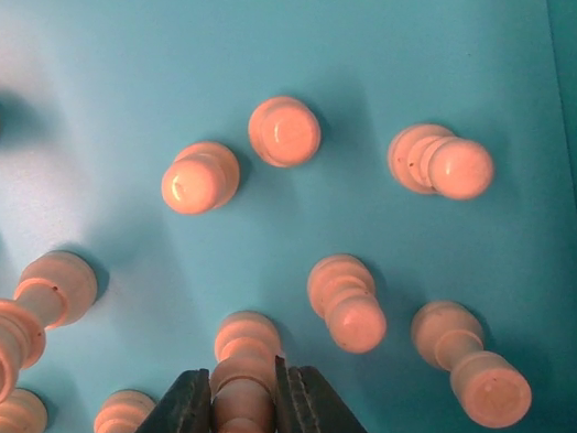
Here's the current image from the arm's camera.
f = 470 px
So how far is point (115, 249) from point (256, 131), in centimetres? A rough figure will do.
About 5 centimetres.

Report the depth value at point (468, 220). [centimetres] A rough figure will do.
Roughly 12 centimetres from the viewpoint.

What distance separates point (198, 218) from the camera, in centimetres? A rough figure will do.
That's 12 centimetres.

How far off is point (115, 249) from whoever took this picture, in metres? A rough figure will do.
The camera is 0.12 metres from point (115, 249).

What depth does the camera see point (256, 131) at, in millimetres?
About 102 millimetres.

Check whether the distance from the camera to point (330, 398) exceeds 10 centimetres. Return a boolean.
false

